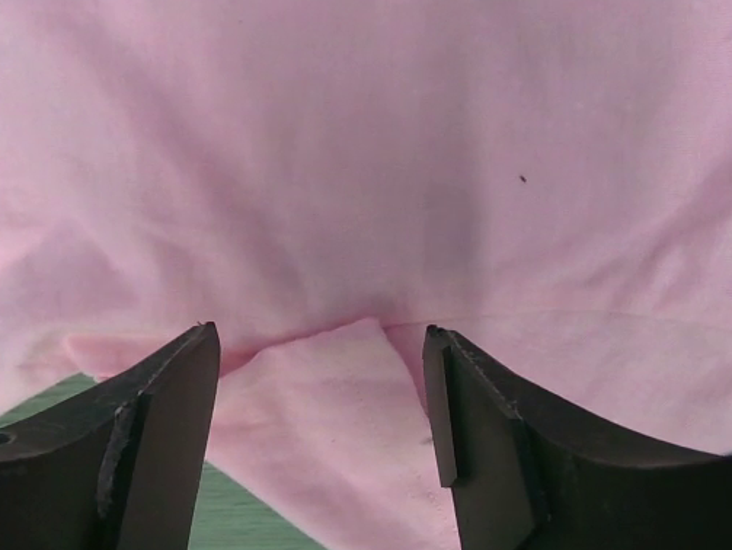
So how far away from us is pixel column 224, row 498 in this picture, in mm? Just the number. 207
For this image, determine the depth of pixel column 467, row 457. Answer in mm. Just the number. 119
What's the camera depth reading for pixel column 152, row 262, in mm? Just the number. 185
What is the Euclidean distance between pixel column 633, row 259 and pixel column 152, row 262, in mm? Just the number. 148
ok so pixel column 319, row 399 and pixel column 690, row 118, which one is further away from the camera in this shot pixel column 319, row 399
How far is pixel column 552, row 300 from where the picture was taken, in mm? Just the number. 171
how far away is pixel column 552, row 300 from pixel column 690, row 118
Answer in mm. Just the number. 60
